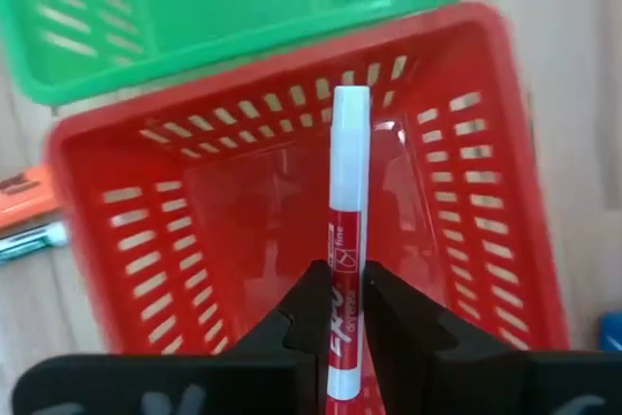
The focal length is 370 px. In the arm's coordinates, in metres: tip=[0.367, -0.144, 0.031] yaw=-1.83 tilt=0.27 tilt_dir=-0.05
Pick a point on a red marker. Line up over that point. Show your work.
Red marker: pixel (344, 249)
Where the gripper would land: (343, 247)
Offset right in the image ≈ -0.001 m
Offset up in the image ≈ 0.010 m
Image right, in the arm's axes = (cos(yaw), sin(yaw)) = (cos(-1.83), sin(-1.83)) = (-0.256, -0.967)
Image up, in the arm's axes = (-sin(yaw), cos(yaw)) = (0.967, -0.256)
Move = offset right * image right + offset up * image up = -0.001 * (-0.256, -0.967) + 0.010 * (0.967, -0.256) = (0.010, -0.002) m
Target = tip + move = (0.367, -0.144) + (0.010, -0.002) = (0.377, -0.146) m
Length of the move = sqrt(0.010^2 + (-0.002)^2) = 0.010 m
Lined up before moving (within 0.02 m)? 0.010 < 0.02, so yes
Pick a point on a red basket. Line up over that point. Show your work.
Red basket: pixel (482, 173)
Where the gripper would land: (343, 247)
Offset right in the image ≈ 0.038 m
Offset up in the image ≈ 0.030 m
Image right, in the arm's axes = (cos(yaw), sin(yaw)) = (cos(-1.83), sin(-1.83)) = (-0.256, -0.967)
Image up, in the arm's axes = (-sin(yaw), cos(yaw)) = (0.967, -0.256)
Move = offset right * image right + offset up * image up = 0.038 * (-0.256, -0.967) + 0.030 * (0.967, -0.256) = (0.019, -0.044) m
Target = tip + move = (0.367, -0.144) + (0.019, -0.044) = (0.386, -0.188) m
Length of the move = sqrt(0.019^2 + (-0.044)^2) = 0.048 m
Lined up before moving (within 0.02 m)? 0.048 >= 0.02, so no
